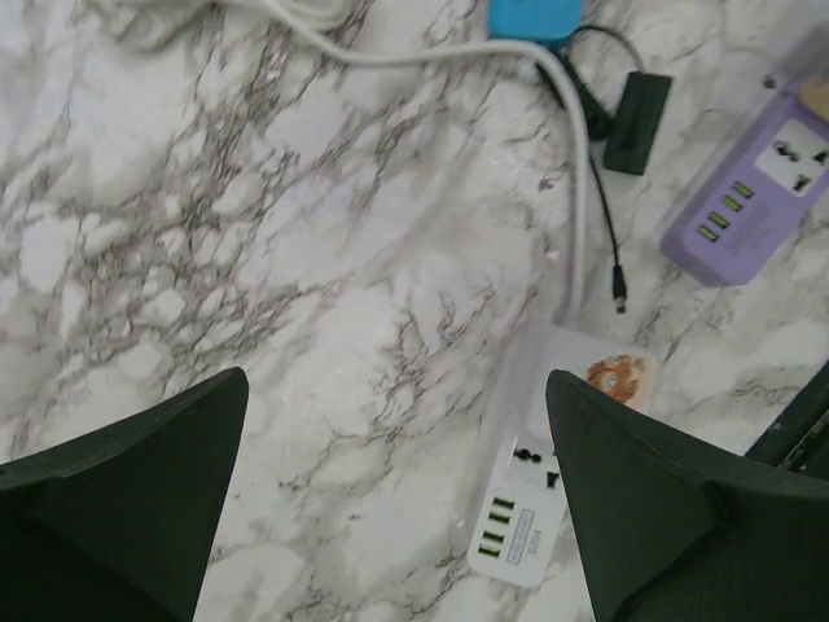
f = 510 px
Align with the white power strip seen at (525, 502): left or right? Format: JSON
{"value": "right"}
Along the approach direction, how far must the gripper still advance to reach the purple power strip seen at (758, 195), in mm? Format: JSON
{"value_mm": 159}
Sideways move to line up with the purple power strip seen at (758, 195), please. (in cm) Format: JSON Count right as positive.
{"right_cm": 20.3}
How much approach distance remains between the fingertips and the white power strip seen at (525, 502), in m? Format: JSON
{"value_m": 0.029}
